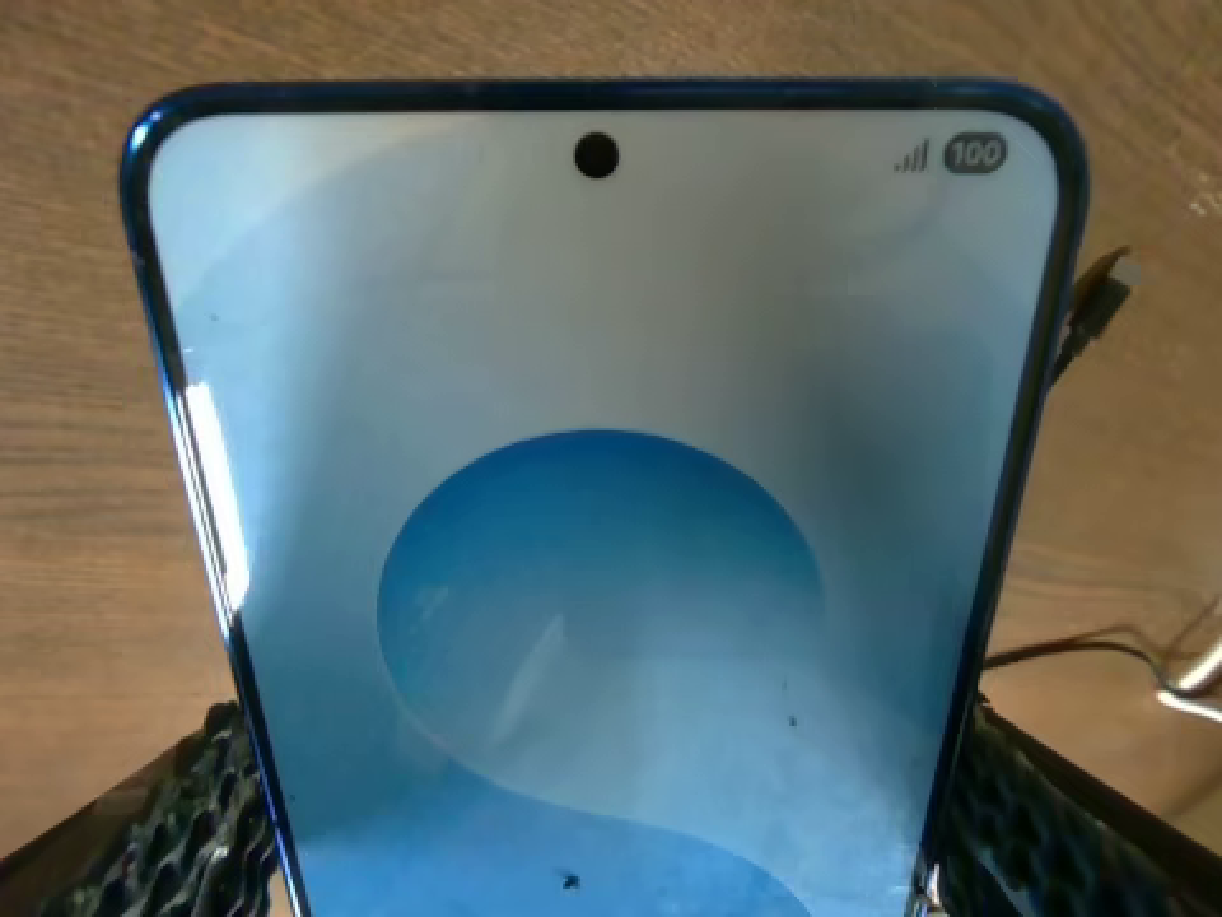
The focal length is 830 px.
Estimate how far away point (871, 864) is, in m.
0.093
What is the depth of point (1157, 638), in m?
0.469
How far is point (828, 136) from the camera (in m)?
0.064
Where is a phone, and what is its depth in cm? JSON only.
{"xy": [607, 334], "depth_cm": 7.0}
